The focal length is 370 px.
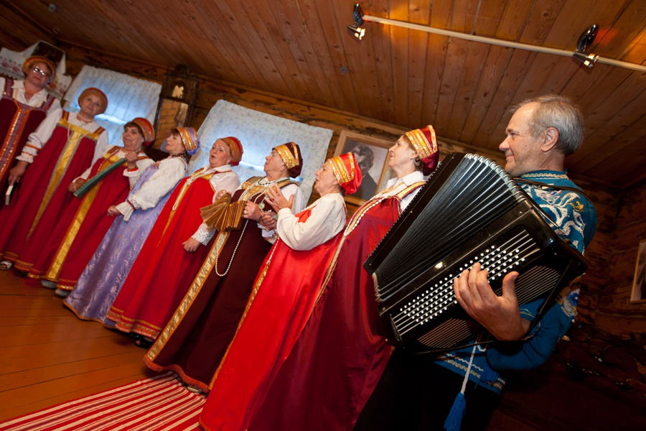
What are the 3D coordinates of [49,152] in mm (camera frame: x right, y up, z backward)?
(-2688, 618, -3648)

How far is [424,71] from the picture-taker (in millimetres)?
3354

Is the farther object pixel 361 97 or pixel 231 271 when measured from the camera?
pixel 361 97

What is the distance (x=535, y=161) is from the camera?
3.85 ft

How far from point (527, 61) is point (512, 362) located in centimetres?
250

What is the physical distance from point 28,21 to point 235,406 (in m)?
6.11

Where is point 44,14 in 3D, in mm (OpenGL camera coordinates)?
(-3670, 2657, -4891)

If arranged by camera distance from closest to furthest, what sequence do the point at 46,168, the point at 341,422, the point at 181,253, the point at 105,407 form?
the point at 341,422 < the point at 105,407 < the point at 181,253 < the point at 46,168

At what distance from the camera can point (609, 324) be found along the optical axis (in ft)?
12.4

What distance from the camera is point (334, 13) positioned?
295 centimetres

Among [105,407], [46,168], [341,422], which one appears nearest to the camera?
[341,422]

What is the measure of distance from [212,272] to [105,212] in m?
1.75

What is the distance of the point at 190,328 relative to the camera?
2289 millimetres

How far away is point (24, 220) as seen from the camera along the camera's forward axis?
11.6ft

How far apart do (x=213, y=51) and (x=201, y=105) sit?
3.61 feet

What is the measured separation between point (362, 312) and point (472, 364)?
52cm

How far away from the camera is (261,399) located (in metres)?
1.85

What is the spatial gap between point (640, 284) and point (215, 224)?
3792 mm

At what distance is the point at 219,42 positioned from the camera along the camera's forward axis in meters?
4.10

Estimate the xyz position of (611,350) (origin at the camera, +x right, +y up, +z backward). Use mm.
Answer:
(1901, -890, -2439)

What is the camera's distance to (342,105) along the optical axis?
4738mm

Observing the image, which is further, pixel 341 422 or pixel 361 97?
pixel 361 97

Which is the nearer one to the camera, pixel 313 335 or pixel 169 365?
pixel 313 335
